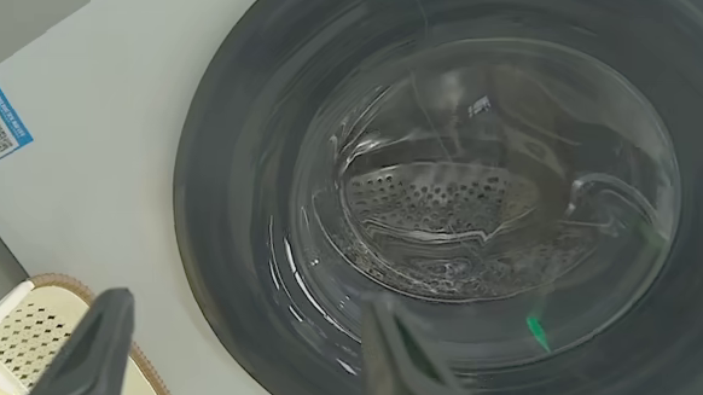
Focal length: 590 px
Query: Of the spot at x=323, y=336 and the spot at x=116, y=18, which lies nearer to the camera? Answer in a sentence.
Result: Checking the spot at x=323, y=336 against the spot at x=116, y=18, the one with less depth is the spot at x=116, y=18.
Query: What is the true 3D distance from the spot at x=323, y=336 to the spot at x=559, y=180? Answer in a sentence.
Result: The distance separating the spot at x=323, y=336 and the spot at x=559, y=180 is roughly 23.7 cm.
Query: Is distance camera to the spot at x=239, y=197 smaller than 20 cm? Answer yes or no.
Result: No.
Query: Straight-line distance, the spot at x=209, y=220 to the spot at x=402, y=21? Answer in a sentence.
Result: The segment joining the spot at x=209, y=220 and the spot at x=402, y=21 has a length of 21.3 cm.
